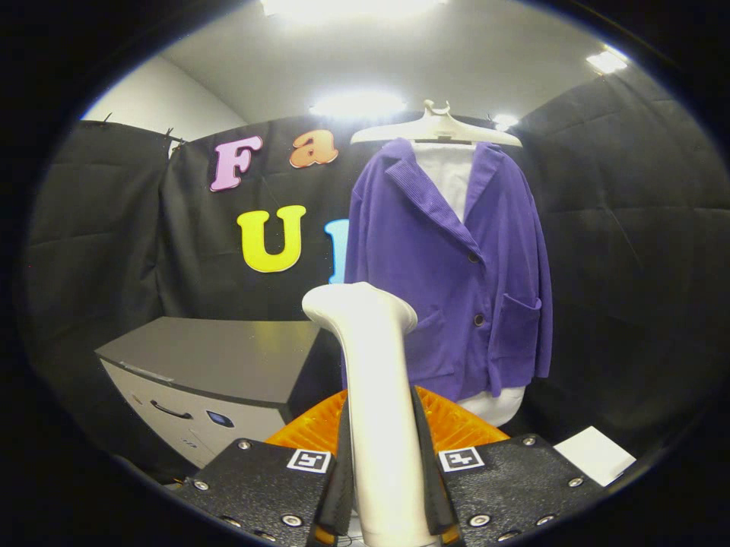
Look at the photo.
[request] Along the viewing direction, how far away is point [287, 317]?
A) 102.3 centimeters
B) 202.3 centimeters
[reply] A)
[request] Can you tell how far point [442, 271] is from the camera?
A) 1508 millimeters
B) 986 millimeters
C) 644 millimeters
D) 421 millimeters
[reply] D)
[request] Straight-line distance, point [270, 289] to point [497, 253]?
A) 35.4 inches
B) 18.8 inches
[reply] A)
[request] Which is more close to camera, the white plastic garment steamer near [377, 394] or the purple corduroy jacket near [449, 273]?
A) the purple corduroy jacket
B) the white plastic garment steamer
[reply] B)
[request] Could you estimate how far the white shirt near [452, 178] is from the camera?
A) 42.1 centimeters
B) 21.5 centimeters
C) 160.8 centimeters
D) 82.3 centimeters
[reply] A)
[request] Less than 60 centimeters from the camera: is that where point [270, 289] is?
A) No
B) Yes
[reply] A)
